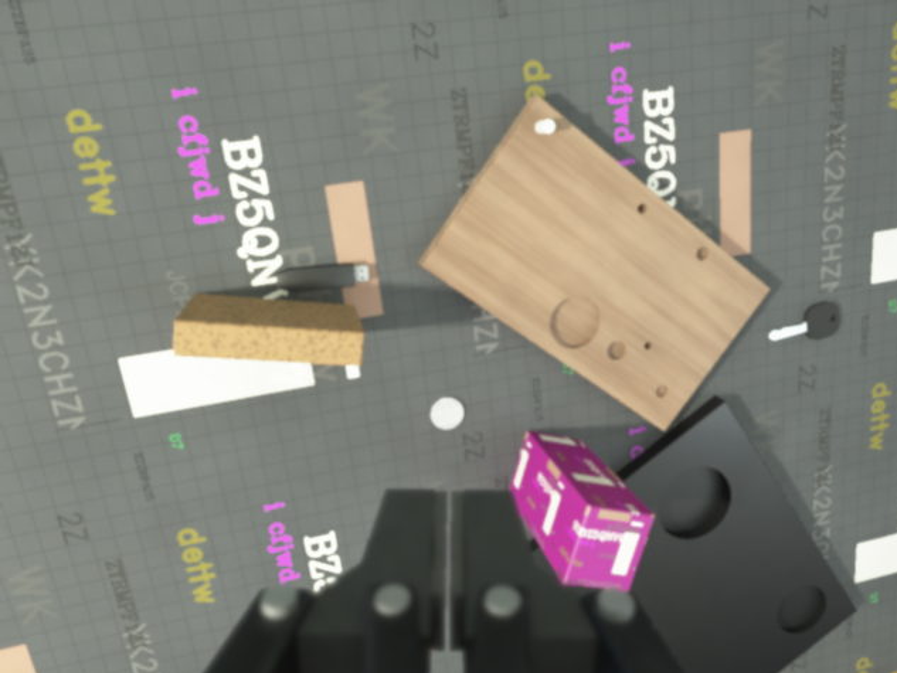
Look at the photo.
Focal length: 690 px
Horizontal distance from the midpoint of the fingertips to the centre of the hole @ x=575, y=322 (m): 0.12
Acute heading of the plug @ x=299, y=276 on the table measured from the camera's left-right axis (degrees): 3
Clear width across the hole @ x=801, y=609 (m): 0.04
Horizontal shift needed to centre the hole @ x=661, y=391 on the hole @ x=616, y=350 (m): 0.04
